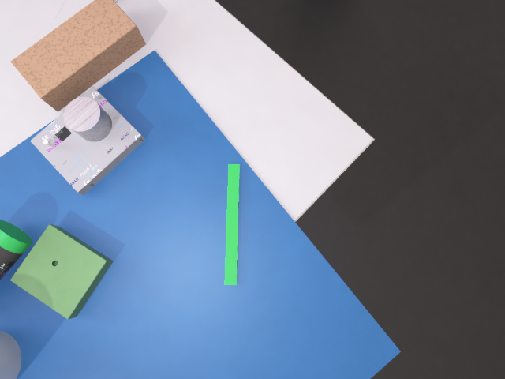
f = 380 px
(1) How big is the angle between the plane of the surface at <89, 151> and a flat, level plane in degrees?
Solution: Approximately 0°.
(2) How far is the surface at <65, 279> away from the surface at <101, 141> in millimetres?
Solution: Approximately 179 mm.
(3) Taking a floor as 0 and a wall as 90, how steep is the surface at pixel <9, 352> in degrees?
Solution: Approximately 84°.
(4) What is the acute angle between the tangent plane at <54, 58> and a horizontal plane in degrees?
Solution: Approximately 0°.
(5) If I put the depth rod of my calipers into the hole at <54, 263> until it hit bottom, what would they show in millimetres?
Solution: Approximately 7 mm.
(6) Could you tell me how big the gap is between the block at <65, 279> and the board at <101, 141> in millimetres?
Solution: Approximately 50 mm.
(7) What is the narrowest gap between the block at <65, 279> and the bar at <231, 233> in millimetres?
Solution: Approximately 143 mm.
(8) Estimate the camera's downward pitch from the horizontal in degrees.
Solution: Approximately 78°.
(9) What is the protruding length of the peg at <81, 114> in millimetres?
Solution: Approximately 38 mm.
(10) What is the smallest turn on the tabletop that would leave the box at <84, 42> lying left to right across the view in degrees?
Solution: Approximately 41°.
